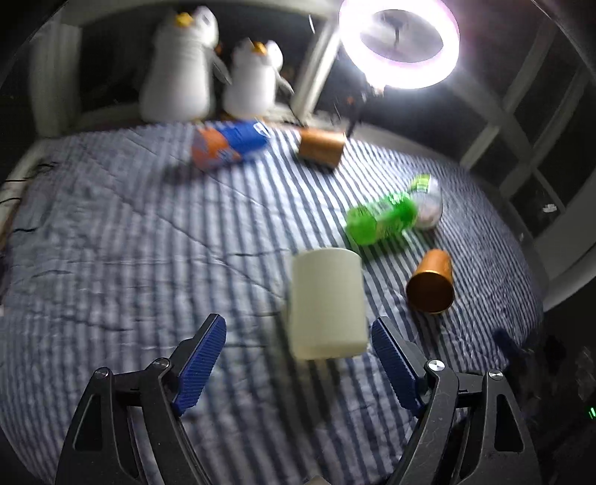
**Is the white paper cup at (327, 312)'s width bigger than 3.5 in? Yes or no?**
No.

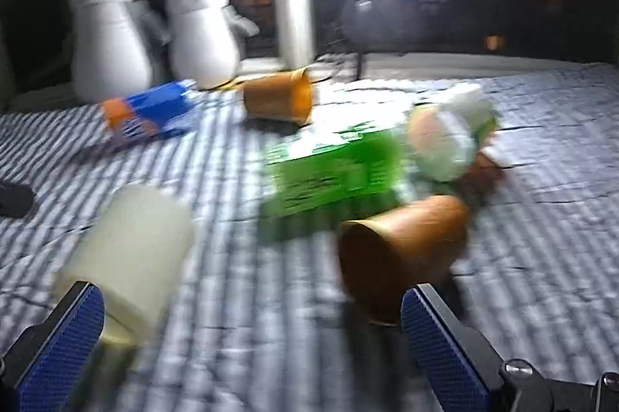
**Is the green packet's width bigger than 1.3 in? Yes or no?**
Yes.

